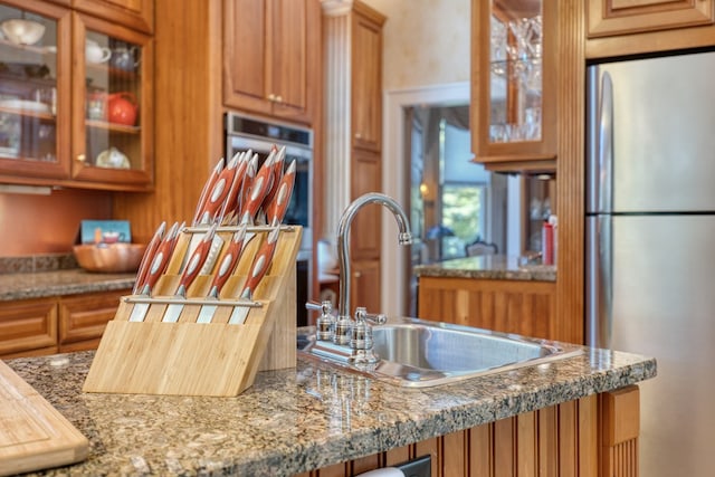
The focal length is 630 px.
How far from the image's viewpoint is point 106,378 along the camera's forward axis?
0.93 m

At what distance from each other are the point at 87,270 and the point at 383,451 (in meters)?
2.44

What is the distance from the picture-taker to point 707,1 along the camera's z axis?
6.73 ft

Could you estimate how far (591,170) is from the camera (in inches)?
87.9

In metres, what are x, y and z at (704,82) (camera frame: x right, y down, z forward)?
(1.13, -0.51, 2.05)

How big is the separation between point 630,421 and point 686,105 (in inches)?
53.0

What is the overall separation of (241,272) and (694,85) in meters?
1.75

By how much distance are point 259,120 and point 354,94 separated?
142 cm

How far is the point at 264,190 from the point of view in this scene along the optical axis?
107cm

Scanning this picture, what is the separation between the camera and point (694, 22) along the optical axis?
2.08 m

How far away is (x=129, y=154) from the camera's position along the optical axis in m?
2.97

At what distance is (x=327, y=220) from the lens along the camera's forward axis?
4.43 m

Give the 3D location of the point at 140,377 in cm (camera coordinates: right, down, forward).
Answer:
(-32, 20, 93)

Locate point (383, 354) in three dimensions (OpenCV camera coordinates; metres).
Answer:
(0.06, 0.28, 1.51)

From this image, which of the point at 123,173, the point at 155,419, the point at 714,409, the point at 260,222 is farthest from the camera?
the point at 123,173

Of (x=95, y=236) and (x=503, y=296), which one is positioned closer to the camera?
(x=503, y=296)

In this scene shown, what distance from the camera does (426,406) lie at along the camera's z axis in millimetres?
858

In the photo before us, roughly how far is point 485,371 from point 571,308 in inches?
53.4

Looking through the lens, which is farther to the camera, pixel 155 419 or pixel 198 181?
pixel 198 181

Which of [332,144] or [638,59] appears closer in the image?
[638,59]

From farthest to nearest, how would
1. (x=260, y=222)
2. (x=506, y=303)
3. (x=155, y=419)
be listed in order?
(x=506, y=303) → (x=260, y=222) → (x=155, y=419)

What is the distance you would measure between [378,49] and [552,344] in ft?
12.2

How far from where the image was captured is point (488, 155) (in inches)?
103
